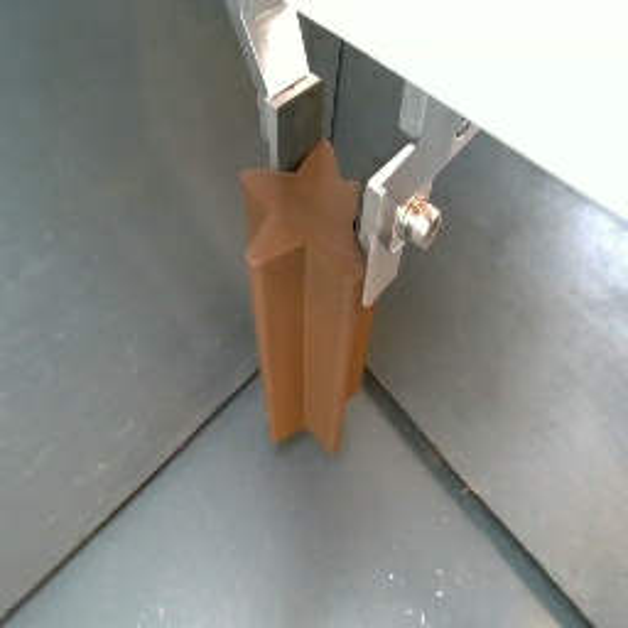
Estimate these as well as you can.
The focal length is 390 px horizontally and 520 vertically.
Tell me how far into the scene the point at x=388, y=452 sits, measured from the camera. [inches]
Close to 8.7 in.
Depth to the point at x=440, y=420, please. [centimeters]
It's 21.1 cm away.
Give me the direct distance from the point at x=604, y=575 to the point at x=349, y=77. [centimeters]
Looks like 24.1 cm.
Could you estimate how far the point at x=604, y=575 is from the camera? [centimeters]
The point at x=604, y=575 sits about 17.6 cm away.
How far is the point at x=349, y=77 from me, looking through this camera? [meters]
It's about 0.243 m away.
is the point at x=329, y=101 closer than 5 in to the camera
no
